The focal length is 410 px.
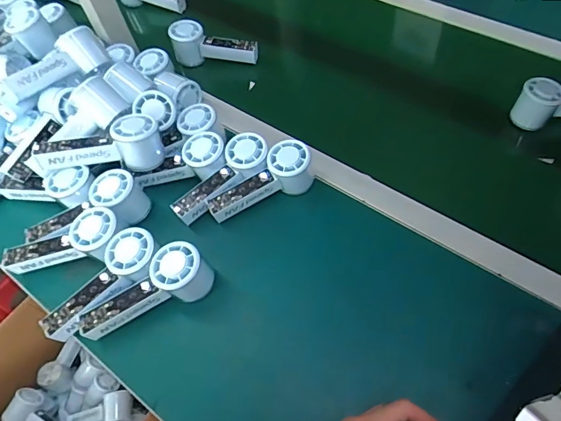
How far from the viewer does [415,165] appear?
0.956 meters

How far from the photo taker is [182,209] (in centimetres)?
54.4

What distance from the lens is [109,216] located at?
1.679ft

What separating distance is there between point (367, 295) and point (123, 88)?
0.463 m

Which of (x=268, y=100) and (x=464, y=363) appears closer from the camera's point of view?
(x=464, y=363)

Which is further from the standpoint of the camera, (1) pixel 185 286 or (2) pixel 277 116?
(2) pixel 277 116

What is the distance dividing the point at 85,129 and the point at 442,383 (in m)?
0.578

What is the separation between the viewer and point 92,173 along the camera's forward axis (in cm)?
56.7

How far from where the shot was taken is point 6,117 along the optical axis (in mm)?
611

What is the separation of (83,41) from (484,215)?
2.583ft

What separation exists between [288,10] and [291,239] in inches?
27.45

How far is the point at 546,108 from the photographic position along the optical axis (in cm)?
54.9

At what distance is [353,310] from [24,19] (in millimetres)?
672

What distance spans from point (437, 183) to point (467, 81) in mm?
232

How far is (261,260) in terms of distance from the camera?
1.958 feet

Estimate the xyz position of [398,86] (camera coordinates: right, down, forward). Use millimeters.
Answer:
(290, -303, 970)

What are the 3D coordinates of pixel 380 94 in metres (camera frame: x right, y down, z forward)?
(0.253, -0.293, 1.006)

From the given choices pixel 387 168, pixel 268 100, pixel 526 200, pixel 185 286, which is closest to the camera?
pixel 185 286

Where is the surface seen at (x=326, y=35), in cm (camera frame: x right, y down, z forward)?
(11.7, -44.4, 102.2)

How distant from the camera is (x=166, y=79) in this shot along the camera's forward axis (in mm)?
666

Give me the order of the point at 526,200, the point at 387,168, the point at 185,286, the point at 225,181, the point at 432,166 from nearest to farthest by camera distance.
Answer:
the point at 185,286, the point at 225,181, the point at 526,200, the point at 432,166, the point at 387,168

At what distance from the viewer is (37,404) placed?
2.987ft

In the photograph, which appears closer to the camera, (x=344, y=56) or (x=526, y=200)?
(x=526, y=200)
